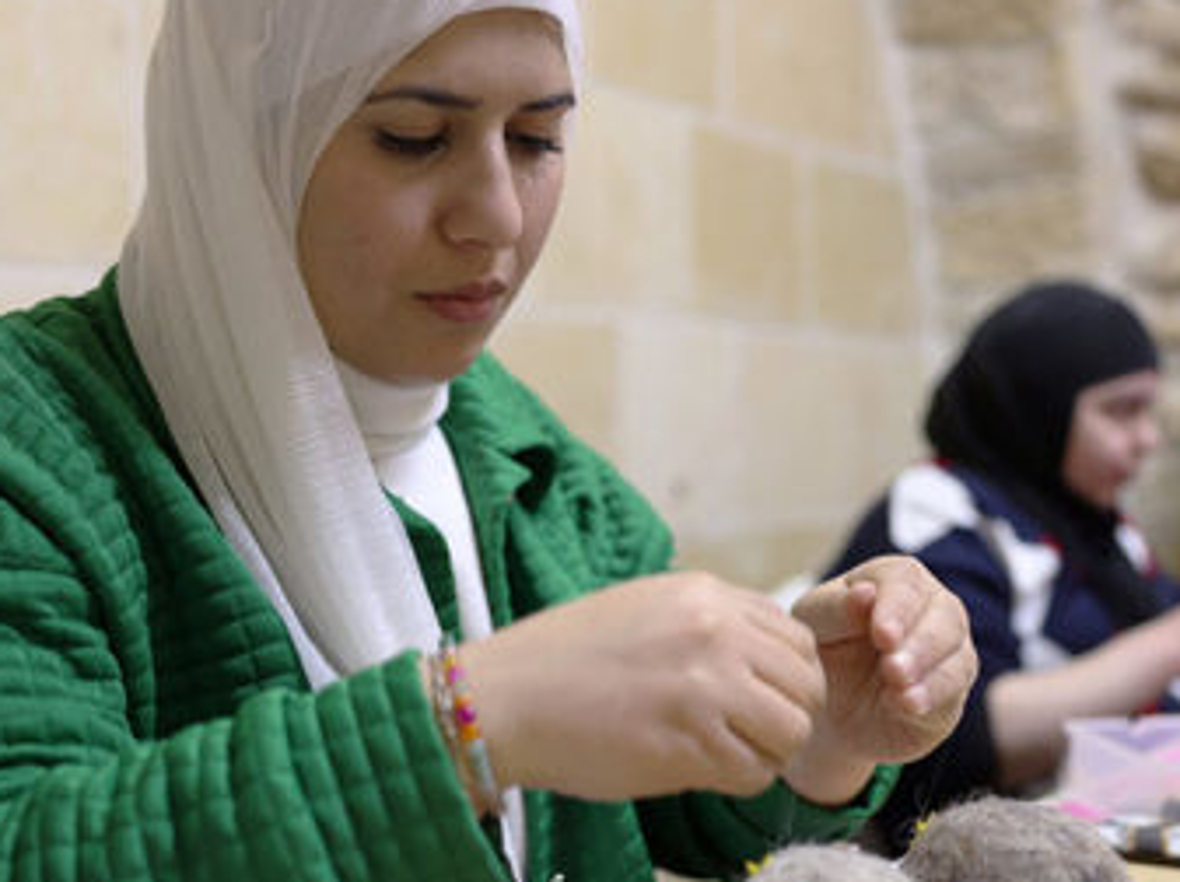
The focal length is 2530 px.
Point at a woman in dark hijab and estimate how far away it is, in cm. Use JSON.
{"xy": [1073, 547], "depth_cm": 264.3}
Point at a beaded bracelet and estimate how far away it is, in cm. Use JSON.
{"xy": [463, 726], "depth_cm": 105.2}
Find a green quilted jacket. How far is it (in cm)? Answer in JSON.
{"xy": [138, 771], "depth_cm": 106.8}
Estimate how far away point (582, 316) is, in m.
2.464
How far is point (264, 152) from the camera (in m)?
1.348
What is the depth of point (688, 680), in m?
1.060
